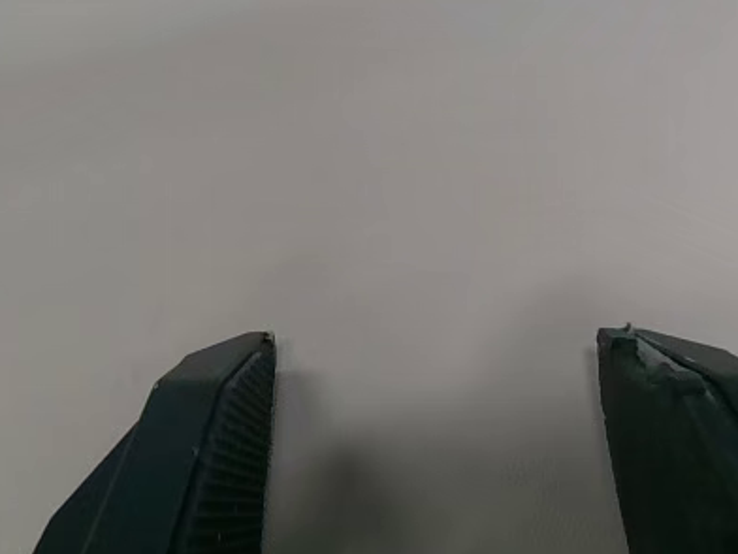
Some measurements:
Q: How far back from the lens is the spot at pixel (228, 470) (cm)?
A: Roughly 7.5 cm from the viewpoint.
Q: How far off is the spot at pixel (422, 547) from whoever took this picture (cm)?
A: I'd estimate 9.7 cm.
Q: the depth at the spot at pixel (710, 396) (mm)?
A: I'd say 72 mm.
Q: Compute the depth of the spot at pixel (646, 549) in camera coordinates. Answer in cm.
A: It's 8.1 cm away.
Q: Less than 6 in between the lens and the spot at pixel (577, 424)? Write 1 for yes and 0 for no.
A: 1
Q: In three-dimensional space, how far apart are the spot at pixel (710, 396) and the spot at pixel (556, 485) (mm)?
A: 35 mm or so.
